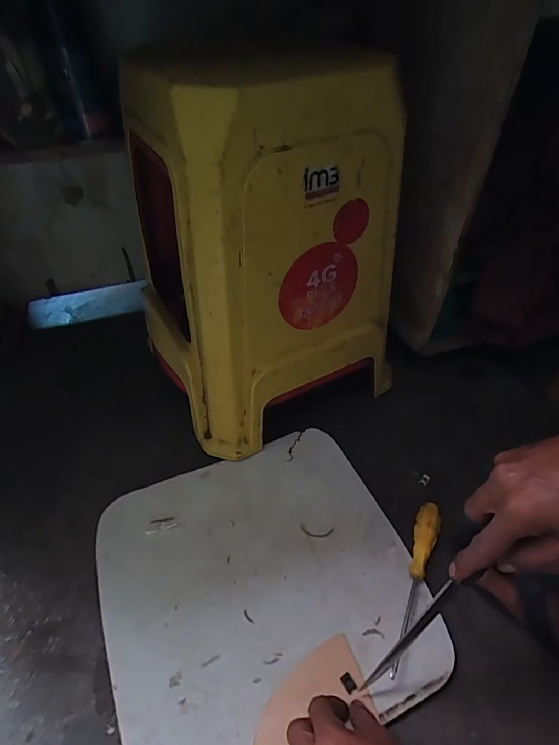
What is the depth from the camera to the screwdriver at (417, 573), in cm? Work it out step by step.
Edge pixels: (429, 503), (394, 678)
Actual span across the line of sight ≈ 22.7 cm
Span in the image = √((429 − 394)² + (678 − 503)²) = 178 px
Focal length ≈ 400 px
Distance from the camera = focal length × actual span ÷ span in the image = 400 × 22.7 ÷ 178 = 51.0 cm
